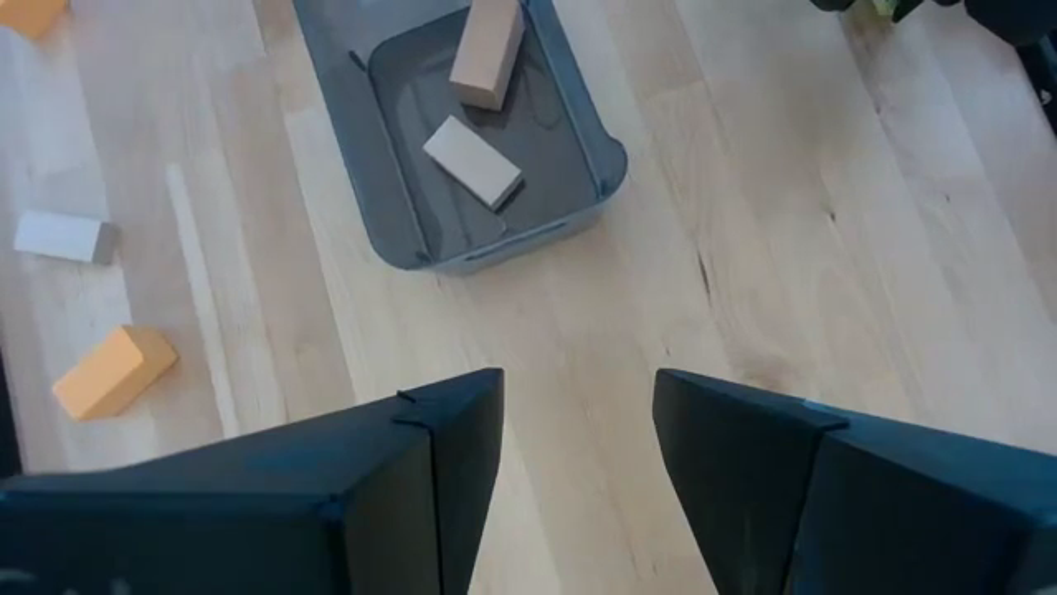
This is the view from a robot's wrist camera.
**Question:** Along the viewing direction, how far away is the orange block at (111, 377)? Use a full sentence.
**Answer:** The orange block at (111, 377) sits 342mm from the camera.

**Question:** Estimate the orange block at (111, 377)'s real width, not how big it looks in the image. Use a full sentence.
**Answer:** The orange block at (111, 377) measures 40mm across.

